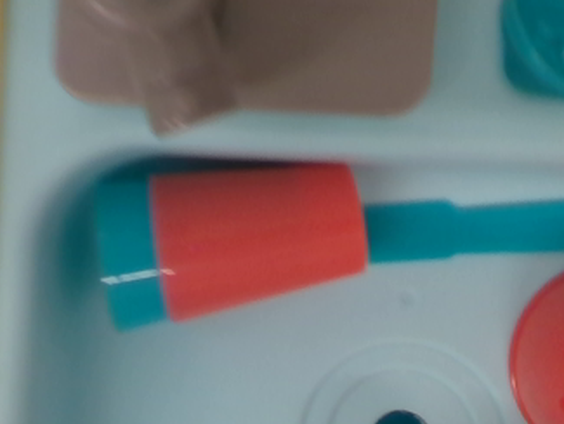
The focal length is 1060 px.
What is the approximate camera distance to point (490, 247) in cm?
30.7

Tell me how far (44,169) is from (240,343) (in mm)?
92

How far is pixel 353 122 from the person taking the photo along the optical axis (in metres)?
0.243

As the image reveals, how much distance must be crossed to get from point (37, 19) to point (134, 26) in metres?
0.060

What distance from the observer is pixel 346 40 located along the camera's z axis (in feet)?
0.750

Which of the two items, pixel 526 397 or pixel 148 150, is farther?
pixel 526 397

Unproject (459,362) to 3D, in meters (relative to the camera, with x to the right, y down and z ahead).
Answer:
(0.051, 0.043, 0.312)

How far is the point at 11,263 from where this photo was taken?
24.5 cm

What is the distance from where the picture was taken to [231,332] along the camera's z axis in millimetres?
310

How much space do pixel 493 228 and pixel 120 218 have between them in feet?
0.355

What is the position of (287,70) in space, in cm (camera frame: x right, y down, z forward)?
(0.1, -3.1, 22.8)

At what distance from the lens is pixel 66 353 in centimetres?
28.7

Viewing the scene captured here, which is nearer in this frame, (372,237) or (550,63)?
(550,63)

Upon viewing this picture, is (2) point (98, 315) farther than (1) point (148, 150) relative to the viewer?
Yes

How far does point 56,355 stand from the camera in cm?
27.7

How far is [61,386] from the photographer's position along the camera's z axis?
283 millimetres

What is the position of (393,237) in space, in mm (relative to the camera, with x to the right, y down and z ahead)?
(32, 7, 305)

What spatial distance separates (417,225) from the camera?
1.001 ft

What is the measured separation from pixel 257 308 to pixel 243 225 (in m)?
0.044

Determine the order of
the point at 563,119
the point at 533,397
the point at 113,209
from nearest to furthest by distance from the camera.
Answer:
the point at 563,119
the point at 113,209
the point at 533,397

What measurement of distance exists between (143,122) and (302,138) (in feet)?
0.122

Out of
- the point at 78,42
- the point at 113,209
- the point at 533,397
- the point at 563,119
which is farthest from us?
the point at 533,397

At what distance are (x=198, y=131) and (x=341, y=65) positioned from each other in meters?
0.038
